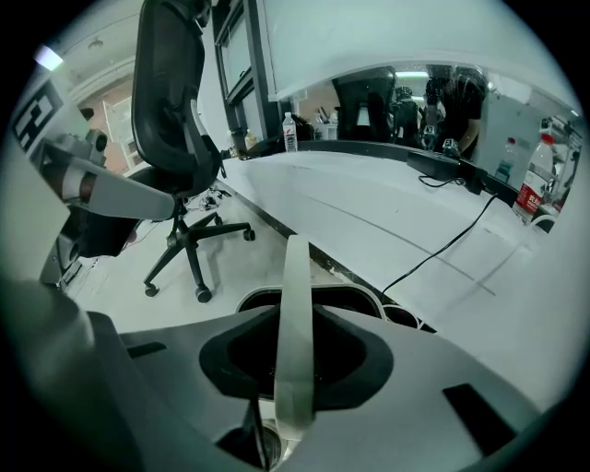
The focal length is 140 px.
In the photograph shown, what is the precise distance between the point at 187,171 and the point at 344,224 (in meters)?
0.514

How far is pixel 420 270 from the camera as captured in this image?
232mm

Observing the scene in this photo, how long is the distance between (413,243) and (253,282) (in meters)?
0.550

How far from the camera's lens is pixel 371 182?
0.825ft

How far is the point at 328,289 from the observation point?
0.231 m

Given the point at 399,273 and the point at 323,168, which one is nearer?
the point at 399,273

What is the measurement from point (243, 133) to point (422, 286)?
1.170 metres

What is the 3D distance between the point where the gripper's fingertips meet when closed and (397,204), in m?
0.252

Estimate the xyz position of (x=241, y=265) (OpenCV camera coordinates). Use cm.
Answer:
(-27.8, 13.8, 62.7)

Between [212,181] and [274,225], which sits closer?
[212,181]

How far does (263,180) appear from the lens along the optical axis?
63.9 cm

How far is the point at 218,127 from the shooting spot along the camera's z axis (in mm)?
1251

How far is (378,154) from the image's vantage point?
0.441 meters

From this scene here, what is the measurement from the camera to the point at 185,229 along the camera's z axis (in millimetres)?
602

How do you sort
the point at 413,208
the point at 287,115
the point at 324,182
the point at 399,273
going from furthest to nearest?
the point at 287,115, the point at 324,182, the point at 399,273, the point at 413,208

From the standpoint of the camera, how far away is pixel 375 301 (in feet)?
0.736

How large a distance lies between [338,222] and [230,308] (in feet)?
1.606

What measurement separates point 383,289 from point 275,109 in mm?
1194

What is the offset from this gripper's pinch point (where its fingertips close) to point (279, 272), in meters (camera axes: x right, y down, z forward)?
(-0.076, 0.101, 0.468)

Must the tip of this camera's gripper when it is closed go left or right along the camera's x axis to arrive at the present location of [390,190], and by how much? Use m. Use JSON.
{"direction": "right", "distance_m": 0.178}

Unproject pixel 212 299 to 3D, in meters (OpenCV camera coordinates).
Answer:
(-0.357, 0.259, 0.488)

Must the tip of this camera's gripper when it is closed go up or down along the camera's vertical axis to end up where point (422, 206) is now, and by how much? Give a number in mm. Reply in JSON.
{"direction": "up", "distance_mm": 105}

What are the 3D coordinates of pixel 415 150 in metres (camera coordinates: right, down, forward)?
(0.386, -0.286, 0.338)

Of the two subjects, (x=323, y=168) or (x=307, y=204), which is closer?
(x=323, y=168)

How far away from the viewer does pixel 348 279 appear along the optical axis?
45.9cm

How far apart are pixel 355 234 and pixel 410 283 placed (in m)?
0.181

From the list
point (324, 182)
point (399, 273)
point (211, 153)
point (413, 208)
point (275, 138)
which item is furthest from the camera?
point (275, 138)
